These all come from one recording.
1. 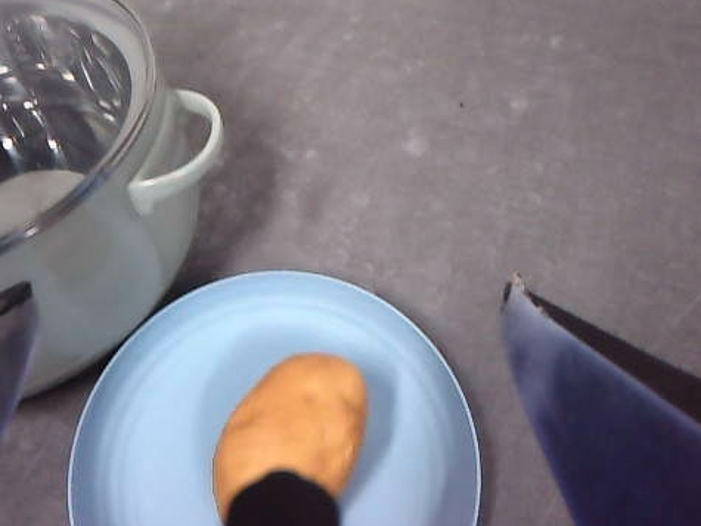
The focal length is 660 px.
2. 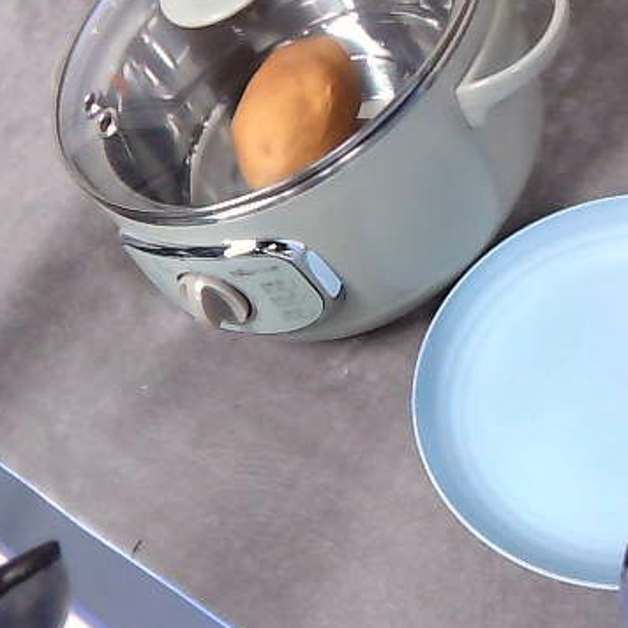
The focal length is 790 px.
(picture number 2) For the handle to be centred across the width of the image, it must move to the left.
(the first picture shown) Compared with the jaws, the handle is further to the left in the image.
